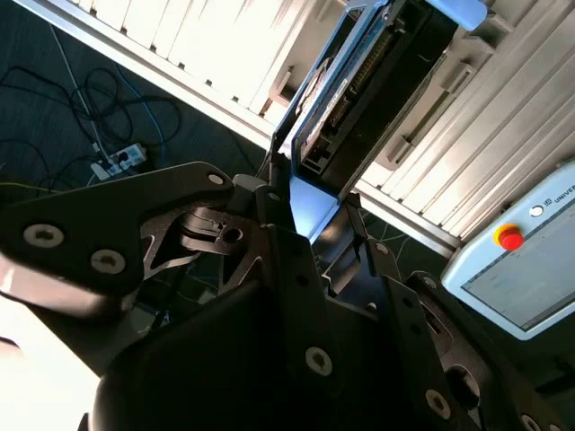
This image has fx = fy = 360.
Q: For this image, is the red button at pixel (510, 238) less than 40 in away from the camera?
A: yes
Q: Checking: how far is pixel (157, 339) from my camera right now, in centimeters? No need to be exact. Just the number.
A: 6
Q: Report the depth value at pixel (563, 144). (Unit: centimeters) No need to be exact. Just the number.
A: 48
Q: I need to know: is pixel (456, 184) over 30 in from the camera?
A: no
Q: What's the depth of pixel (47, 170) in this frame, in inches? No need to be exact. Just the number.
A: 57
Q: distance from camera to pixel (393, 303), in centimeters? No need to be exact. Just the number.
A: 9
